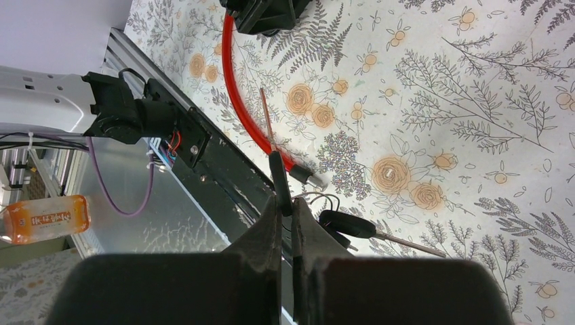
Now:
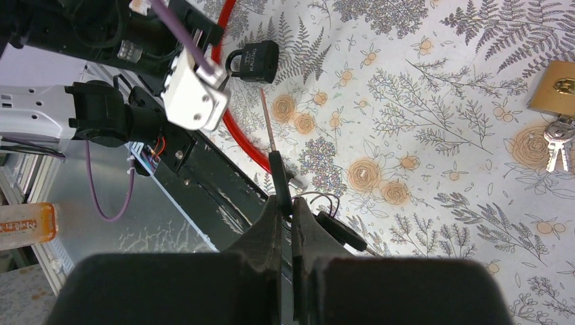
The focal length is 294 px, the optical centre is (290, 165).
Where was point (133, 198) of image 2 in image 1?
[154, 192]
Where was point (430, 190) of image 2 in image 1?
[469, 194]
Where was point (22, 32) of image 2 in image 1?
moved
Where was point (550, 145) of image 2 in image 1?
out of view
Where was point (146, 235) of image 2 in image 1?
[167, 230]
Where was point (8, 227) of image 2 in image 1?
[45, 220]
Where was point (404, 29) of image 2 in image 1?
[440, 0]
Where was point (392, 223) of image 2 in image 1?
[423, 230]
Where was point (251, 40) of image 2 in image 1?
hidden
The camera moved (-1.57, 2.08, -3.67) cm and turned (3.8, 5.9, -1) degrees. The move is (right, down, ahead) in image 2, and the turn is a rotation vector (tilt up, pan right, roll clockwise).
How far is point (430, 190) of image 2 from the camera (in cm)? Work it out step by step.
In image 1: (469, 194)
Lens distortion: small
Without the rotation = (469, 194) rotated by (-3.8, -5.9, 1) degrees = (430, 214)
Parallax in y = 214 - 190 = 24 px
Pixels from centre = 214 - 165 = 49 px
Depth = (focal length * move down - pixels from centre * move ahead) / parallax = (294 * 2.08 - 49 * (-3.67)) / 24 = (611.52 - (-179.83)) / 24 = 791.35 / 24 = 33.0 cm
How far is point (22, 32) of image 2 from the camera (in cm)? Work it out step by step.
In image 1: it moved, so can't triangulate
Depth ≈ 21.3 cm
